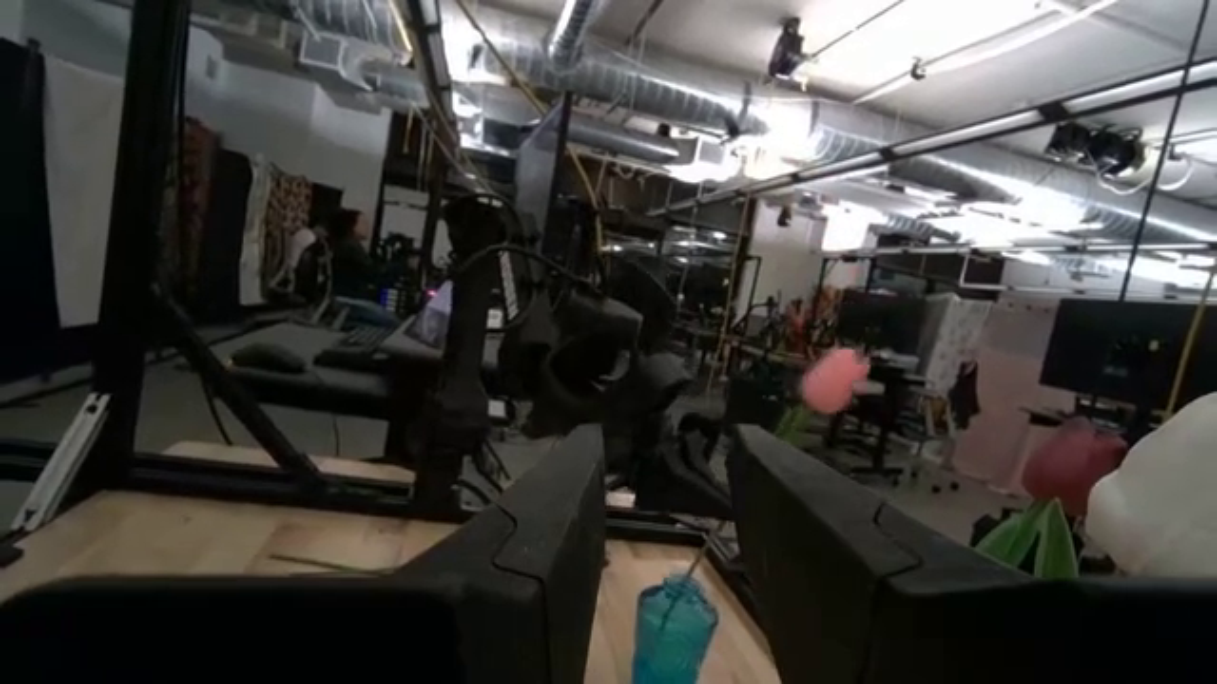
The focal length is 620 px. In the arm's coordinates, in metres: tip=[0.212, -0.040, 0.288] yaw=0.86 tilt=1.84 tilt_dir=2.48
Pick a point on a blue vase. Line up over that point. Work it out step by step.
Blue vase: at (677, 616)
Going straight down, the gripper lands: below the picture
Gap right in the picture ≈ 0.087 m
Gap up in the picture ≈ 0.372 m
Picture right, in the arm's axes = (cos(yaw), sin(yaw)) = (cos(0.86), sin(0.86)) = (0.652, 0.758)
Picture up, in the arm's axes = (-sin(yaw), cos(yaw)) = (-0.758, 0.652)
Move = gap right × picture right + gap up × picture up = 0.087 × (0.652, 0.758) + 0.372 × (-0.758, 0.652) = (-0.225, 0.308) m
New position = tip + move = (0.212, -0.040) + (-0.225, 0.308) = (-0.013, 0.268) m
Length of the move = √((-0.225)² + 0.308²) = 0.381 m
Already lined up (within 0.02 m)? 0.381 ≥ 0.02, so no
